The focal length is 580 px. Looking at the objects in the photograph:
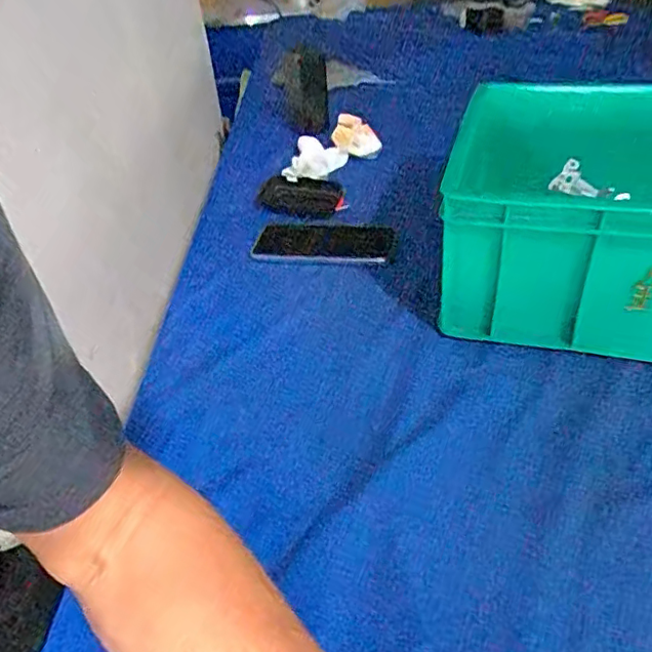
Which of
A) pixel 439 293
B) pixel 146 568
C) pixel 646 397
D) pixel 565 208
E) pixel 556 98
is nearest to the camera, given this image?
pixel 146 568

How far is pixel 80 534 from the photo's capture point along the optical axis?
0.309 meters

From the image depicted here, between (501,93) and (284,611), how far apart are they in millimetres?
632

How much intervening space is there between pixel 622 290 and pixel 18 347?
42.9 cm

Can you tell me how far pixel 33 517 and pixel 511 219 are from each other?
37.3cm

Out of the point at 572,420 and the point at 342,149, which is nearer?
the point at 572,420

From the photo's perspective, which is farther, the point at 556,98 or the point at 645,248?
the point at 556,98

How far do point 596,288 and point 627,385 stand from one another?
8.5cm

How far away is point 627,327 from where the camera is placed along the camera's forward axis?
1.603 ft

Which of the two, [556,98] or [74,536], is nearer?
[74,536]

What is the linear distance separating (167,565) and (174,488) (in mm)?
50

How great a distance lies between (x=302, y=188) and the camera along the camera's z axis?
0.782 m

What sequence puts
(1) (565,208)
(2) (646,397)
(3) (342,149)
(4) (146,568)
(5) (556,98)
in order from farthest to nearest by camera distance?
1. (3) (342,149)
2. (5) (556,98)
3. (2) (646,397)
4. (1) (565,208)
5. (4) (146,568)

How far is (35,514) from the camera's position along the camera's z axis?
0.272m

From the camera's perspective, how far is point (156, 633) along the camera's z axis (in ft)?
0.955

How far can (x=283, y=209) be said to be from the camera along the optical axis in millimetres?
780

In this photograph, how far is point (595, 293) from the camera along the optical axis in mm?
477

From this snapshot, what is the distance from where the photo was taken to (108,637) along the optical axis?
0.313 metres

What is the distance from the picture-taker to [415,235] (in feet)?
1.754

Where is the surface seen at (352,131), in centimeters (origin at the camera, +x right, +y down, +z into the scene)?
(4.0, -29.9, 89.0)

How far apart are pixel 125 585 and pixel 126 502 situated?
42 mm

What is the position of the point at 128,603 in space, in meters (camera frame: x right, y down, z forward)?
(-0.103, 0.144, 0.302)

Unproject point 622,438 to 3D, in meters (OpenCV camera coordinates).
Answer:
(0.242, 0.091, 0.472)
